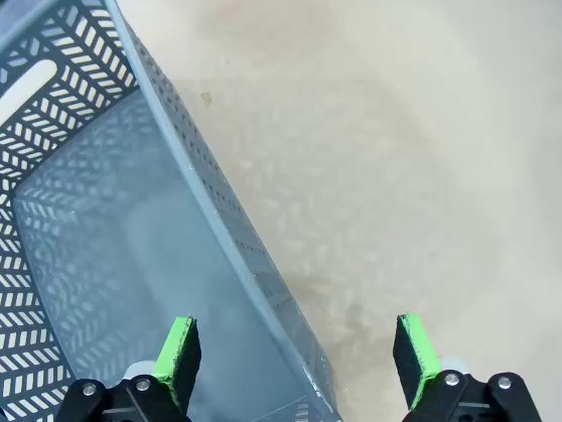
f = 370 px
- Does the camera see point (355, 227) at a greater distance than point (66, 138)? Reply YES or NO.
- NO.
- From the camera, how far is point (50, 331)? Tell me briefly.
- Point (50, 331) lies at roughly 263 mm from the camera.
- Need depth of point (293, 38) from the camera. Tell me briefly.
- The z-distance from the camera to point (293, 38) is 278 mm.
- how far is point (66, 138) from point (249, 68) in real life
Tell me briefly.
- The real-world distance between point (249, 68) and point (66, 138) is approximately 176 mm.
